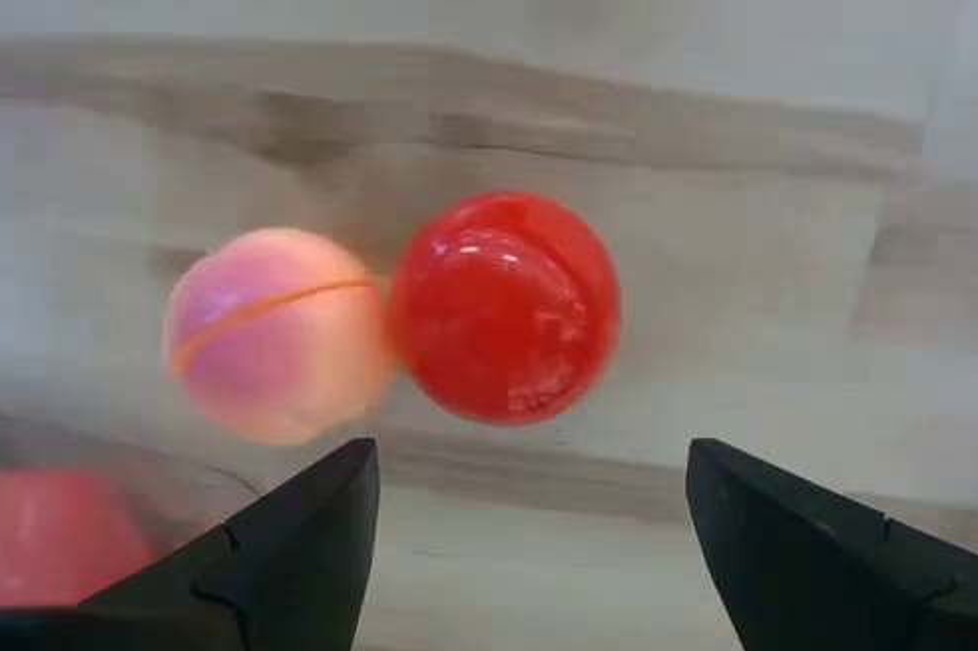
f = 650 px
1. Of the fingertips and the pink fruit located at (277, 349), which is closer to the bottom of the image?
the fingertips
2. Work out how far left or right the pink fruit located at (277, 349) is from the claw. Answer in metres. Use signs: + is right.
-0.056
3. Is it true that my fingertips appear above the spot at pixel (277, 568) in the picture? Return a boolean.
true
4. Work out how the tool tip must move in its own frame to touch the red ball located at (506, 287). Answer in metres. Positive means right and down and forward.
-0.007, -0.021, 0.038
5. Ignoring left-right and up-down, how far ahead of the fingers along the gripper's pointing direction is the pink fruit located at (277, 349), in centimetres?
3.7
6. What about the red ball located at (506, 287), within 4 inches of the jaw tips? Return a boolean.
true
